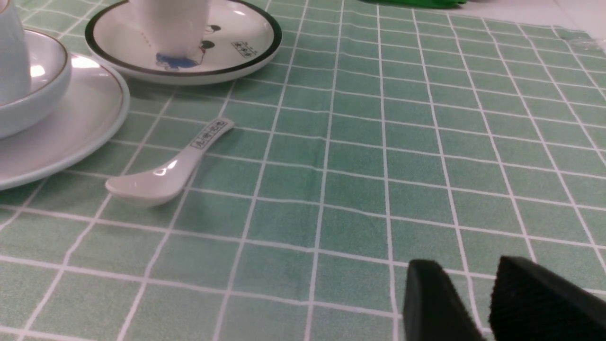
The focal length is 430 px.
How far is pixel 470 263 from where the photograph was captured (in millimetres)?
281

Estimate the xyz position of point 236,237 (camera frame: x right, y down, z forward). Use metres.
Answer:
(-0.049, 0.038, 0.278)

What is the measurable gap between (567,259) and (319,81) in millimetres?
265

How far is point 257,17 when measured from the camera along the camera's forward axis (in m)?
0.491

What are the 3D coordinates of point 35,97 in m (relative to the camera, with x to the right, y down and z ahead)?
(-0.182, -0.053, 0.285)

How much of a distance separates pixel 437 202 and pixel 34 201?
0.279m

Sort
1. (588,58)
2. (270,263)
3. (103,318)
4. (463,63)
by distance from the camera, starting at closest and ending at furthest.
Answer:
(103,318), (270,263), (463,63), (588,58)

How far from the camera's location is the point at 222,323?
235 mm

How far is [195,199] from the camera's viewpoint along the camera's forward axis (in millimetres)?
300

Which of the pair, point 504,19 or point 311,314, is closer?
point 311,314

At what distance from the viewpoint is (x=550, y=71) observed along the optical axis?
1.631 ft

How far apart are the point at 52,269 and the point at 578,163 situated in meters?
0.406

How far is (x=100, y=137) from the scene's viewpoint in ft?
1.010

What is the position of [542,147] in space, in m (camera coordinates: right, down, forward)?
(0.208, -0.028, 0.387)

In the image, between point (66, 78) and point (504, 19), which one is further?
point (504, 19)

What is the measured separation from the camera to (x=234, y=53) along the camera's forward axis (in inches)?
17.54

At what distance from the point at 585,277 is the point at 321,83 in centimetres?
27.6

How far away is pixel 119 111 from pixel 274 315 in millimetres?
203

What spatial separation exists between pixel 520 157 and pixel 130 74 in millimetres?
344

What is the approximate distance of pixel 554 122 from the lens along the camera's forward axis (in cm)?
41.9

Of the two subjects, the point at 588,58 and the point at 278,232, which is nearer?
the point at 278,232

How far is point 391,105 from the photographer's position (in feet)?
1.353

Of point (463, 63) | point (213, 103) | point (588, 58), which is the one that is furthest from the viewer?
point (588, 58)
